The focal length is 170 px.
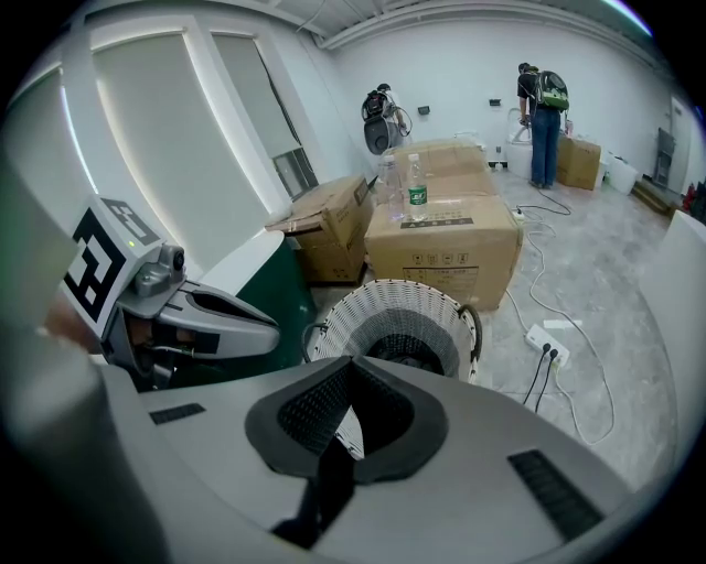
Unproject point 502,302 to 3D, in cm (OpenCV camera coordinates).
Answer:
(70.9, 12.5, 65.1)

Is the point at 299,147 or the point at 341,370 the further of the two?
the point at 299,147

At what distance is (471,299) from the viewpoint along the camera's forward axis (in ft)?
2.034

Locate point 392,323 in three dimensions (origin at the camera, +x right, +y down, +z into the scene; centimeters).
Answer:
(13.8, 17.9, 61.6)

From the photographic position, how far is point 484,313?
65.2 centimetres

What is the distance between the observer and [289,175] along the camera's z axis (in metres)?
1.586

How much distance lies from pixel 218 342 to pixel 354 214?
93.8 cm

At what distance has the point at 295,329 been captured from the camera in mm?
757

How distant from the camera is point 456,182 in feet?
2.112

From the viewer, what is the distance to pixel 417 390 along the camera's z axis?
0.206ft

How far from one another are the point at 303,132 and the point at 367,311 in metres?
1.999

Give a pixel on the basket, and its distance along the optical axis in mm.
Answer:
(386, 303), 560 mm

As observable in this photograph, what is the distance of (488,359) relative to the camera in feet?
1.718

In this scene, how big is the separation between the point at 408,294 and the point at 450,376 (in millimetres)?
284

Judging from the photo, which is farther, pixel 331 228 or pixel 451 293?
pixel 331 228

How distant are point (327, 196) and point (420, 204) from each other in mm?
609

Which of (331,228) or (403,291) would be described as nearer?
(403,291)

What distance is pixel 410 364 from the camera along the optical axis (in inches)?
21.74
